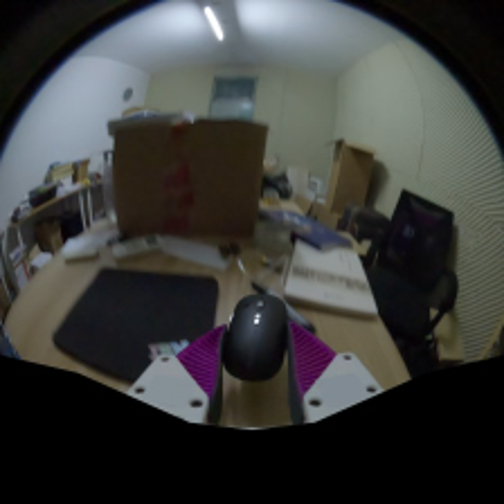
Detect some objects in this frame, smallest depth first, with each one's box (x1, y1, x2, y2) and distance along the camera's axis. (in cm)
1. black mouse pad: [54, 268, 218, 382], 20.2 cm
2. black pen: [252, 281, 315, 335], 26.6 cm
3. white book: [284, 241, 378, 317], 35.2 cm
4. cardboard box: [112, 117, 268, 238], 44.2 cm
5. blue book: [261, 209, 351, 250], 56.2 cm
6. tall brown cardboard box: [324, 140, 374, 216], 164.3 cm
7. cardboard box: [292, 194, 313, 216], 264.0 cm

